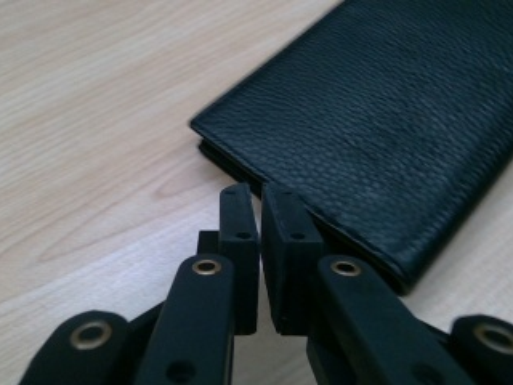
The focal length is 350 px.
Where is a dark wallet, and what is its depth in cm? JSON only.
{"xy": [382, 117], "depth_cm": 11.5}
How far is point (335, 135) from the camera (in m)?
0.113
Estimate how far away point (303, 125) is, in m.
0.118
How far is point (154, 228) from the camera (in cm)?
13.0
